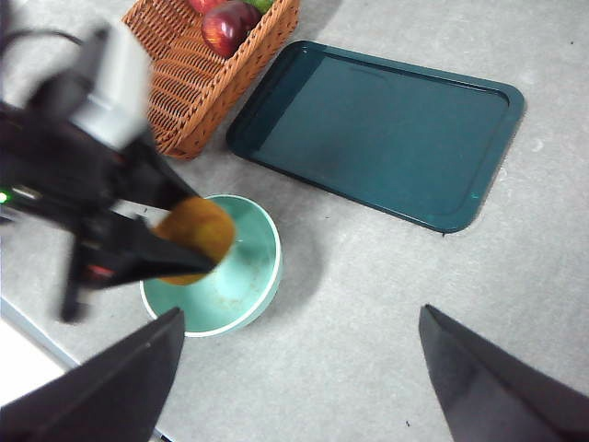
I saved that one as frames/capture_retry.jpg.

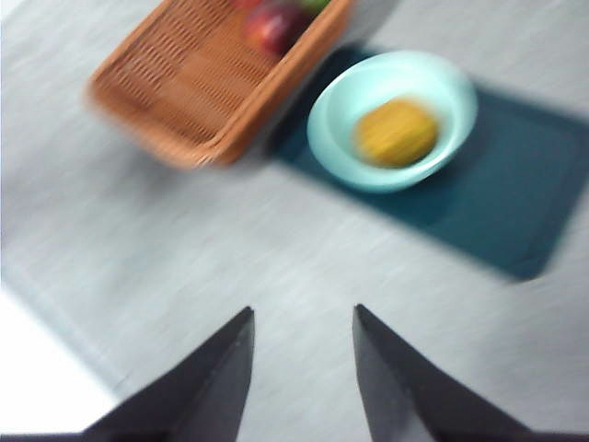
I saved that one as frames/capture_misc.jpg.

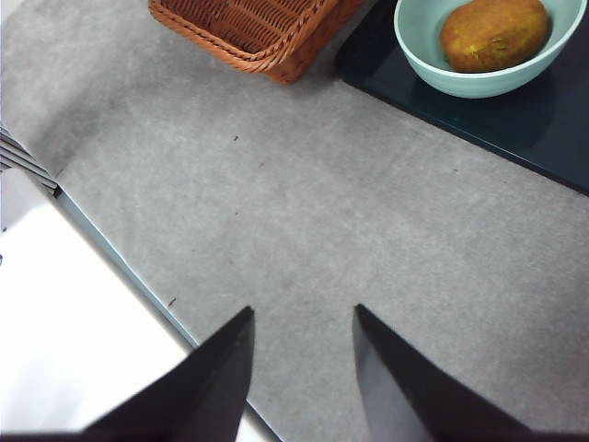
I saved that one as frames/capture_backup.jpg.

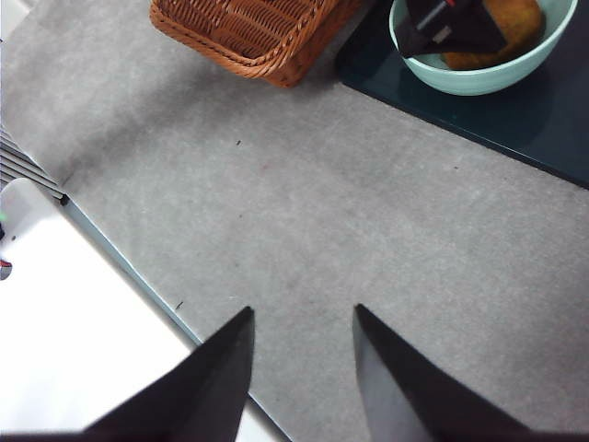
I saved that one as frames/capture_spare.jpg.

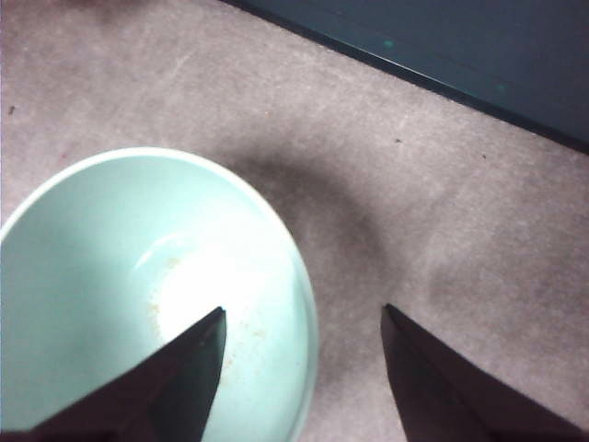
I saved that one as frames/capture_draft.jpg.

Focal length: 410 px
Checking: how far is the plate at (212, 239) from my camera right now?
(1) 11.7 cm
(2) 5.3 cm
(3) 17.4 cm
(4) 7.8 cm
3
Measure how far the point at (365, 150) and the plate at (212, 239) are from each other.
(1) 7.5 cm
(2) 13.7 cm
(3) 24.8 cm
1
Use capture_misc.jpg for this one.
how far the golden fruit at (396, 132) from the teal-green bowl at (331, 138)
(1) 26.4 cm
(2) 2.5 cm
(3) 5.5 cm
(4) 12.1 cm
3
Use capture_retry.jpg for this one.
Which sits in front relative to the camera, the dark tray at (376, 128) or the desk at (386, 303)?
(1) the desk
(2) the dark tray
1
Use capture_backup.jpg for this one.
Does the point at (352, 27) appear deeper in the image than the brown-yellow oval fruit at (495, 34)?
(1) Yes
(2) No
1
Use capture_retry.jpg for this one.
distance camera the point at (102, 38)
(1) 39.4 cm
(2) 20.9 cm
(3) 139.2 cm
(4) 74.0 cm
2
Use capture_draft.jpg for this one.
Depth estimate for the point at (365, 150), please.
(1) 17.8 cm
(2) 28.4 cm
1
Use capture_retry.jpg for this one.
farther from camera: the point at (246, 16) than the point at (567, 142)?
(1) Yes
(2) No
1
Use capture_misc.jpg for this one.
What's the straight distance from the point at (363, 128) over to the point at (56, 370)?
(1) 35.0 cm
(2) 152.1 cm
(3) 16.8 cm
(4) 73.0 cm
1
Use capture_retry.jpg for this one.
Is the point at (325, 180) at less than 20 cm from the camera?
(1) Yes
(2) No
2
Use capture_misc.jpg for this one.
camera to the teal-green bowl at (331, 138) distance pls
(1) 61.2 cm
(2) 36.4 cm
2
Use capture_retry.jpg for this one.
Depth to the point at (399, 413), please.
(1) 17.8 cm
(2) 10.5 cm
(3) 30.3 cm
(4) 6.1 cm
3
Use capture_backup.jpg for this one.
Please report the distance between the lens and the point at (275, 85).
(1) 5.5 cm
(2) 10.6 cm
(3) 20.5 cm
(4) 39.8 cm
4
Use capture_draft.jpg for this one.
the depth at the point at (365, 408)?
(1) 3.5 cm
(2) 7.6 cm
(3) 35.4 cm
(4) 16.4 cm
4
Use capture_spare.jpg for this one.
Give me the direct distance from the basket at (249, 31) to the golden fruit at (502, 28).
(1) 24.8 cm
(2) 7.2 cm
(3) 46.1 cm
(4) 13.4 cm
1
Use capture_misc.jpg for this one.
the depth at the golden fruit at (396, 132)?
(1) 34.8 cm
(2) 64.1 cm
1
